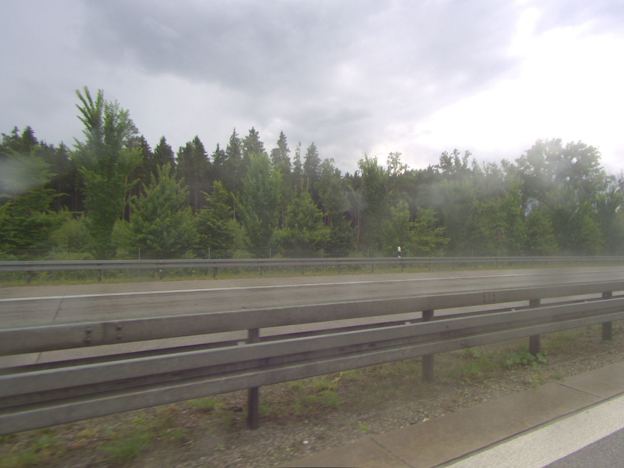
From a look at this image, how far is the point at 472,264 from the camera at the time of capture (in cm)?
2324

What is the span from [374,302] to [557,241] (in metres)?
36.8

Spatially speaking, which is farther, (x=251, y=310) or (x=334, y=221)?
(x=334, y=221)

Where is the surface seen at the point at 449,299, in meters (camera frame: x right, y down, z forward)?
(1.52, 0.70, 4.21)

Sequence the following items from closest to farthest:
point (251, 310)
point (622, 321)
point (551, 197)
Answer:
point (251, 310), point (622, 321), point (551, 197)

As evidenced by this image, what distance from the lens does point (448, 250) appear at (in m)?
27.1

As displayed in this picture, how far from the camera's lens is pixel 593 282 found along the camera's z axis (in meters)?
5.75

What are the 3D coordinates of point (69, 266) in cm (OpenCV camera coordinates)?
(-814, 104, 1303)

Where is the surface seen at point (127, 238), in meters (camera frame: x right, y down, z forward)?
(-8.19, 0.18, 17.20)

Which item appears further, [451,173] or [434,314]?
[451,173]

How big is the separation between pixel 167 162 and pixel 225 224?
12.4ft

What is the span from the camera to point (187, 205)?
1800cm

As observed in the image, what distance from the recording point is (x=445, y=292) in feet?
13.8

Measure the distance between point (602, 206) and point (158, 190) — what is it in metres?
40.3

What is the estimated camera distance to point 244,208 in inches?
782

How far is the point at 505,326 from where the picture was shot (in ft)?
14.5

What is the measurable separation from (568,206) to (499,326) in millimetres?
36065

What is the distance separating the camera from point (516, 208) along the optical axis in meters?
30.0

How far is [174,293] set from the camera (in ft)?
34.6

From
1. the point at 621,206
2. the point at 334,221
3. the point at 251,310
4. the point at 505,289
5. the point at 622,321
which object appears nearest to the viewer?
the point at 251,310

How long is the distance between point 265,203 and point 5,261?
1073cm

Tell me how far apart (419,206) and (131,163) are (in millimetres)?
18048
